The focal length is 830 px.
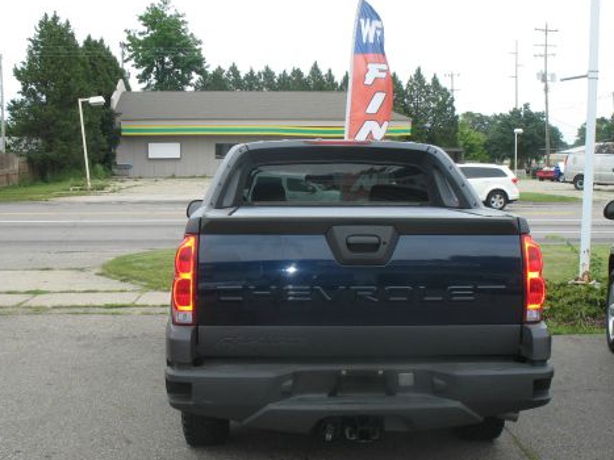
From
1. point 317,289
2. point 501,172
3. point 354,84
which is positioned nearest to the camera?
point 317,289

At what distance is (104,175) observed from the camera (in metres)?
54.3

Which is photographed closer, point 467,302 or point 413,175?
point 467,302

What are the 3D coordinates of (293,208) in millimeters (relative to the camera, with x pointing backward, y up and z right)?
(-4716, 123, -74)

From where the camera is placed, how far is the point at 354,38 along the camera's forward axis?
39.0 ft

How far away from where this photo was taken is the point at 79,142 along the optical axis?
160 ft

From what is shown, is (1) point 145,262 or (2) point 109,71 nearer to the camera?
(1) point 145,262

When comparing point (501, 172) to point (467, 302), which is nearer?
point (467, 302)

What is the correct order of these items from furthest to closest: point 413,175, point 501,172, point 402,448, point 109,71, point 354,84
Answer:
point 109,71
point 501,172
point 354,84
point 413,175
point 402,448

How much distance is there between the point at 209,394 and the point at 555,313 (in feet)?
18.0

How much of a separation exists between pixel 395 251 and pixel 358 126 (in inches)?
307

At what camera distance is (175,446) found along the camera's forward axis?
16.0 ft

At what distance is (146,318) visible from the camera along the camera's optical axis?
8661 millimetres

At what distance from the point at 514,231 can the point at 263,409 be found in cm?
145

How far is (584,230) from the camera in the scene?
943cm

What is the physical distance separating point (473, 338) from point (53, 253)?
12.1 meters

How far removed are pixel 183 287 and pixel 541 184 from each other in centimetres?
5153

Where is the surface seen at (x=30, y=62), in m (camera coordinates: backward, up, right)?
(-47.94, 9.56, -15.76)

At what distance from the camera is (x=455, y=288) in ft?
12.7

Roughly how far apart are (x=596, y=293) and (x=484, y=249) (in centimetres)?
536

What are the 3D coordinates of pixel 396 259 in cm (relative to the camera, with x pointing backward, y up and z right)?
(-384, -14, 42)

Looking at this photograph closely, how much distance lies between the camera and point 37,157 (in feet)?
157

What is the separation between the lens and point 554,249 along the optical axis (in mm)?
14451
